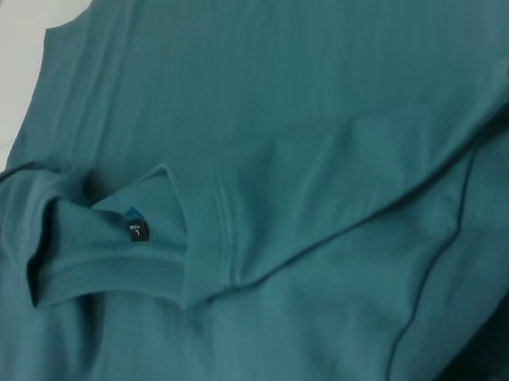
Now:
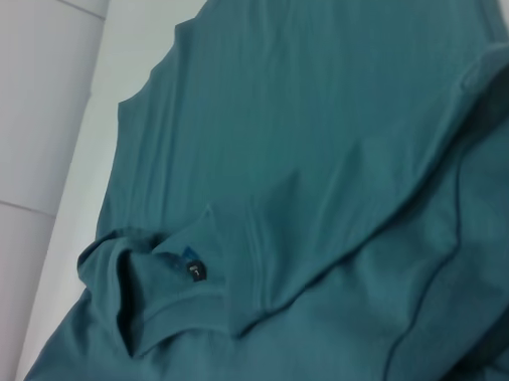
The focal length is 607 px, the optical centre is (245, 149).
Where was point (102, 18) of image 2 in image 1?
out of view
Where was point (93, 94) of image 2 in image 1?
out of view
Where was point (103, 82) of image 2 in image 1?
out of view
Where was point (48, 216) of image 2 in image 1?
out of view
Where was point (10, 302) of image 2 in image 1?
out of view
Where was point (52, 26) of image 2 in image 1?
out of view
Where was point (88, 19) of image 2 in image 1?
out of view
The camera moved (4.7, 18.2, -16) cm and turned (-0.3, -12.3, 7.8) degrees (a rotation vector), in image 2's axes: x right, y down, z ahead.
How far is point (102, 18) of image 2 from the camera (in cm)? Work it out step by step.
Match in image 1: out of view, so can't triangulate
Estimated depth ≈ 115.7 cm
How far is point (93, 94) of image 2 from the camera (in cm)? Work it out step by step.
Match in image 1: out of view, so can't triangulate
Estimated depth ≈ 102.3 cm
